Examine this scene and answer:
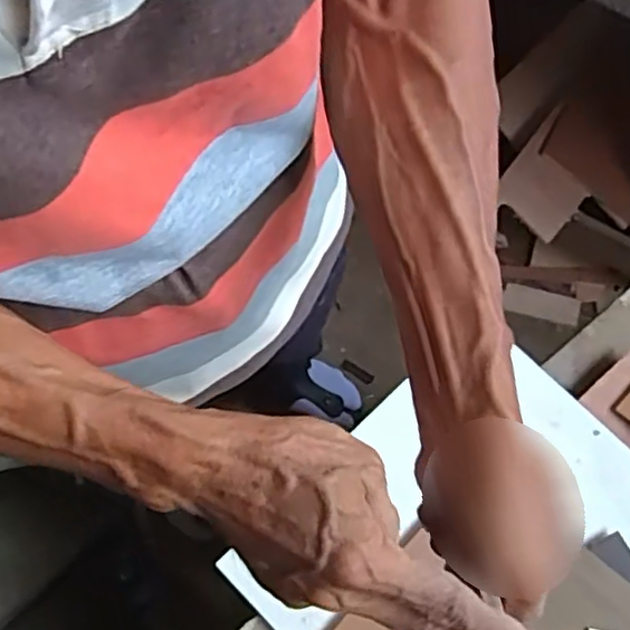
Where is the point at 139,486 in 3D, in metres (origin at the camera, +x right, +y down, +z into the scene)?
(-0.076, 0.076, 0.305)

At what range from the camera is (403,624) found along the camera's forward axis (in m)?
0.306

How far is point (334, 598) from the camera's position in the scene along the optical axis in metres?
0.299

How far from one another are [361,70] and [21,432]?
21.6 cm

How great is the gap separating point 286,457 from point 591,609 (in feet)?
1.360

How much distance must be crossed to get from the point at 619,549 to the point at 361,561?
0.418 m

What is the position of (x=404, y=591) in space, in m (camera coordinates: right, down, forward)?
(0.038, 0.117, 0.292)

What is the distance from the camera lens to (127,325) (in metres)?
0.394

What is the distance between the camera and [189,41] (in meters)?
0.247

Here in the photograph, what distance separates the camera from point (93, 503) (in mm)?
1125

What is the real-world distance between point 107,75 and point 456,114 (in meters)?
0.156

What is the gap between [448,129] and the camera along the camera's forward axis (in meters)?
0.334

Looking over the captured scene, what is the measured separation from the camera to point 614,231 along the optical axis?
1.189 meters

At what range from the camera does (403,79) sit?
1.098 feet

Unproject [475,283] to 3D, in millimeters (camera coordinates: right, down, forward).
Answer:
(74, -12, 339)

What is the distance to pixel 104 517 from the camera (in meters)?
1.119
